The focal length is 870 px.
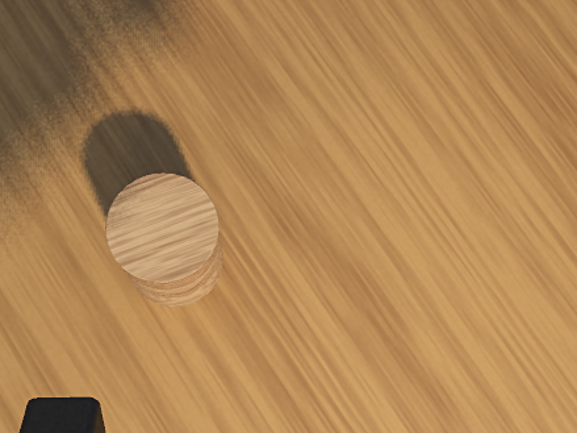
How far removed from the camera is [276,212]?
14.23 inches

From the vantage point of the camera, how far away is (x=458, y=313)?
0.354 meters

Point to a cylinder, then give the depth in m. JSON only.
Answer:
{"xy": [166, 238], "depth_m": 0.299}

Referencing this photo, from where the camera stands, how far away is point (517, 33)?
387 millimetres

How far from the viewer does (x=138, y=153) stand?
14.37 inches

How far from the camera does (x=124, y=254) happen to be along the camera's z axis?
0.973ft

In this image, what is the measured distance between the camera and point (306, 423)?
34.1 cm

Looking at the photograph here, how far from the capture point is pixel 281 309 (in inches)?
13.84

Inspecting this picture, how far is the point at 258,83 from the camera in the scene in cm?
37.5
